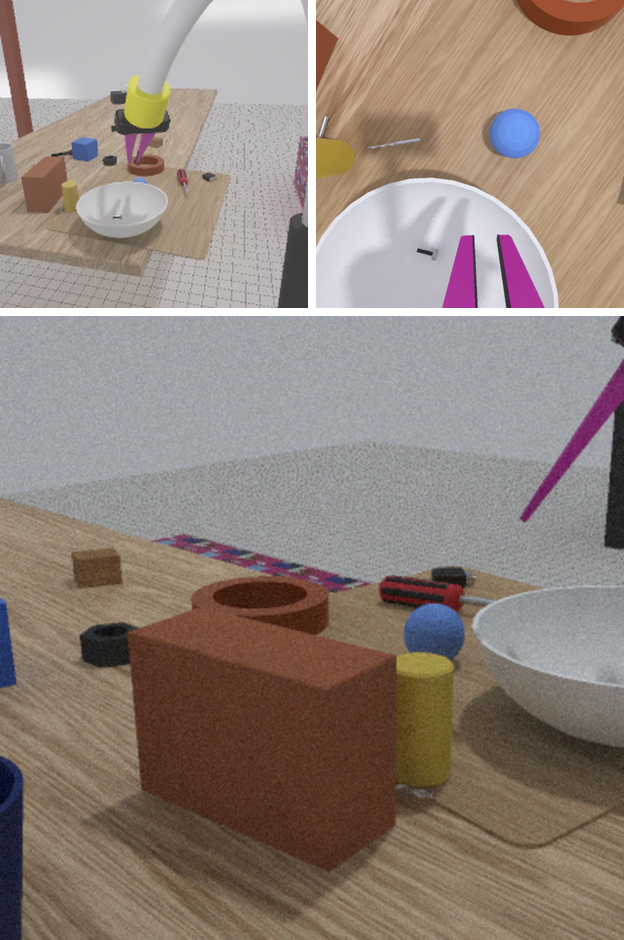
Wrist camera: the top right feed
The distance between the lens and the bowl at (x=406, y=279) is 23.3 cm.
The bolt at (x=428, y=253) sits 22.6 cm from the camera.
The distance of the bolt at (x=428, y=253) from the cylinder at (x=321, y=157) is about 12.3 cm.
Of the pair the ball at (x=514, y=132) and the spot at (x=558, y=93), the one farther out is the spot at (x=558, y=93).
